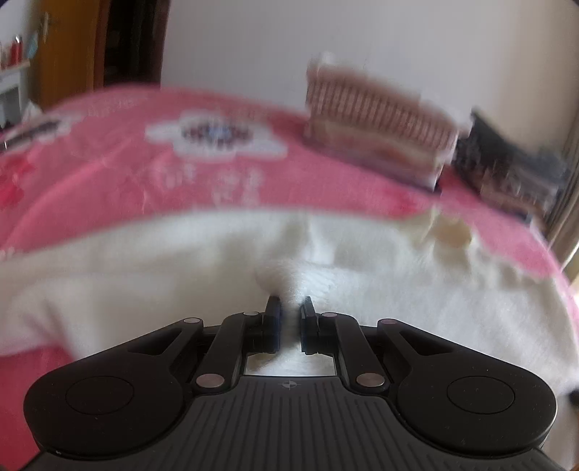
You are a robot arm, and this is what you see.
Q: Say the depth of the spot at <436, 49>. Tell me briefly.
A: Close to 96.7 cm.
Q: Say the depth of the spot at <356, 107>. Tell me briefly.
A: Close to 41.1 cm.
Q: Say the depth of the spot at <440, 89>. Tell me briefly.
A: Close to 108.5 cm.
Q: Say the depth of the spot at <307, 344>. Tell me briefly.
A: Close to 9.9 cm.
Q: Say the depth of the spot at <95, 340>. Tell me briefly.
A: Close to 11.8 cm.
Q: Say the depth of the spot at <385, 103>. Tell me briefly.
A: Close to 39.0 cm.
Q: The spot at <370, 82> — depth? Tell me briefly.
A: The camera is 37.7 cm from the spot at <370, 82>.
